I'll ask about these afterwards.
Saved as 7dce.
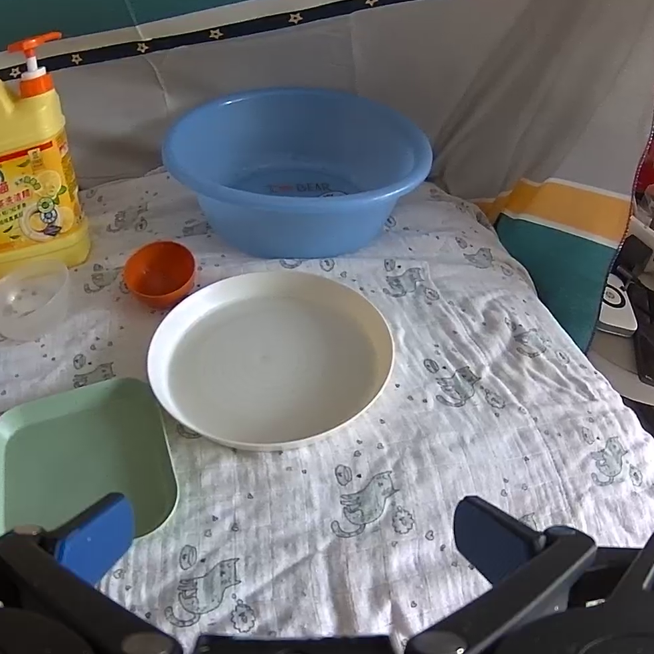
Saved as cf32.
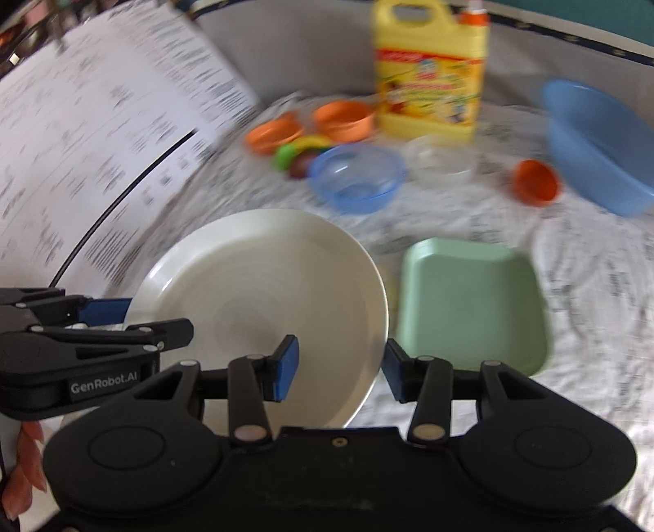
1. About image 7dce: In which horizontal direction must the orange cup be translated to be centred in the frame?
right
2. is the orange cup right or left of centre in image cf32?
right
